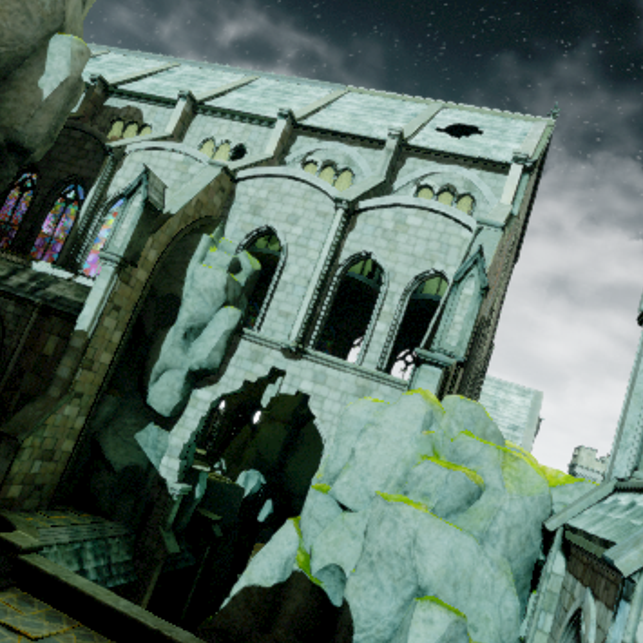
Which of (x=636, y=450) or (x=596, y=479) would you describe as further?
(x=596, y=479)

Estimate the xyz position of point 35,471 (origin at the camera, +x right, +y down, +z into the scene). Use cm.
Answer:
(-950, 498, 1943)

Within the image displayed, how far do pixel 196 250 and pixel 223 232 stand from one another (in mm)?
1877

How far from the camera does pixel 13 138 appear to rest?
79.5ft

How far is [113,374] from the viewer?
73.7 feet

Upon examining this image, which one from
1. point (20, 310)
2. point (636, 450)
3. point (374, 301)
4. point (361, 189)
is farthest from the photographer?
point (374, 301)

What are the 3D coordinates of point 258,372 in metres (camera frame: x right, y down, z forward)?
(-2.48, 1.97, 22.79)

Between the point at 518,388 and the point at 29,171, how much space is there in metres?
41.4

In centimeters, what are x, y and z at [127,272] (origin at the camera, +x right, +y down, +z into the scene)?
(-695, -177, 2090)

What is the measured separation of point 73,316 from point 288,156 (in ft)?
45.4

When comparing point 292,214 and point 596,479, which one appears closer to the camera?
point 292,214

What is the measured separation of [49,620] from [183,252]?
13896 millimetres

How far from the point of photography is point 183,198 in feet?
76.1

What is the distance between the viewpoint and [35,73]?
967 inches

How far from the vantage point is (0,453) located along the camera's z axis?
60.9 feet

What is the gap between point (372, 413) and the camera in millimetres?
16249

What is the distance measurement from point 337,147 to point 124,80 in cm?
1475

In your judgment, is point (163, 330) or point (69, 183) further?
point (69, 183)

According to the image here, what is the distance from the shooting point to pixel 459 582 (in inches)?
488

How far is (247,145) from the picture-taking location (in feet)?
98.8

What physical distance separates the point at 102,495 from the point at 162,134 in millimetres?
18060

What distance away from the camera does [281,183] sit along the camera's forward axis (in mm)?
25160

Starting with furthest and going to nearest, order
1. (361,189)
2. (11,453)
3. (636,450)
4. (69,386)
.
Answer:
(361,189) > (69,386) > (11,453) > (636,450)
